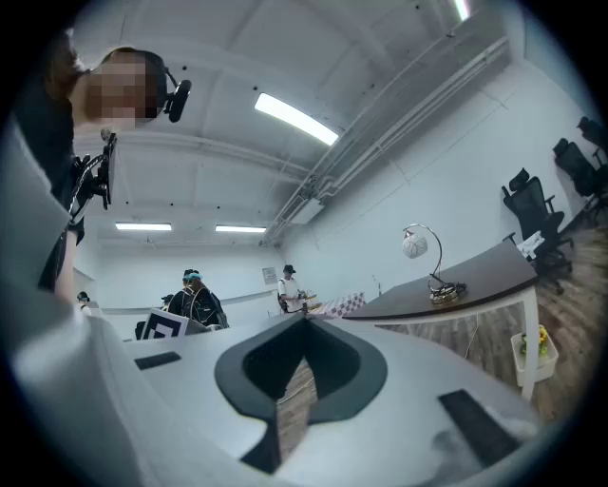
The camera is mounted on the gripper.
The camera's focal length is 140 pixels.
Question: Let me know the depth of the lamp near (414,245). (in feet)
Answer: 1.8 ft

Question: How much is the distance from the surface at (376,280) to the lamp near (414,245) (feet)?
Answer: 7.1 ft

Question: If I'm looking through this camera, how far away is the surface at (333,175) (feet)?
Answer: 9.3 ft

